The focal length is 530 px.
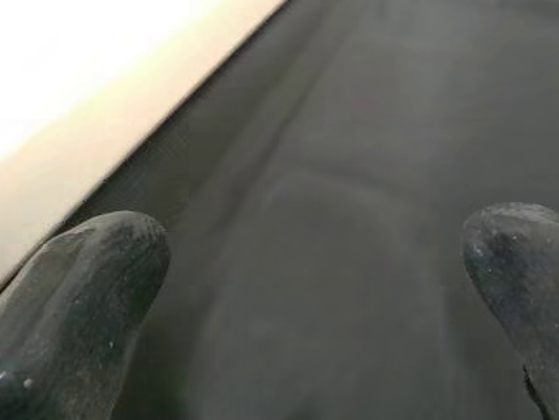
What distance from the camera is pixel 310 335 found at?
177 mm

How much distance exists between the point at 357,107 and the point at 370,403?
0.151 metres

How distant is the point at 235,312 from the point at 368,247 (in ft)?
0.190

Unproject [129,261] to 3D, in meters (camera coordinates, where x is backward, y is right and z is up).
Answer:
(-0.083, -0.024, -0.008)

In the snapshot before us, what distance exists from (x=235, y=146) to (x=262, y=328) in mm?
90

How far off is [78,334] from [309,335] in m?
0.116

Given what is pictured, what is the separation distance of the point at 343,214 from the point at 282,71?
10.4 cm

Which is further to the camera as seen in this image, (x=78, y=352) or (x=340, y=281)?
(x=340, y=281)

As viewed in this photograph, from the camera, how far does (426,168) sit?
23.2cm

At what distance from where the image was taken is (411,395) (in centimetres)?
16.3

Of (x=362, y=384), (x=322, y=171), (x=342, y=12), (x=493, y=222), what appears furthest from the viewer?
(x=342, y=12)

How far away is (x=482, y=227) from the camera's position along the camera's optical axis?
0.096 m

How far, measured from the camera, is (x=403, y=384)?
0.166 meters

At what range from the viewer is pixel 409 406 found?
16.1cm

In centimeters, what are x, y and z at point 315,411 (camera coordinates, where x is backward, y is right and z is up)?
(-16.0, 1.1, -6.0)

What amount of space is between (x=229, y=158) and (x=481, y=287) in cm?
14.9

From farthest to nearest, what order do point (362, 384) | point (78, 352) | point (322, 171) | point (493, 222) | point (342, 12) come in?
point (342, 12) > point (322, 171) > point (362, 384) > point (493, 222) > point (78, 352)

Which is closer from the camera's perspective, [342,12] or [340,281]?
[340,281]

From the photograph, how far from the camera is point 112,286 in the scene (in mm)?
78

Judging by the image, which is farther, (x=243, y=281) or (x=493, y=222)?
(x=243, y=281)

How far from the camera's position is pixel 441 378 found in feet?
0.547

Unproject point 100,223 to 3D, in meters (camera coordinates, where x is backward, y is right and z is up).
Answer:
(-0.087, -0.030, -0.002)

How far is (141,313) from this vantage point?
0.088 meters
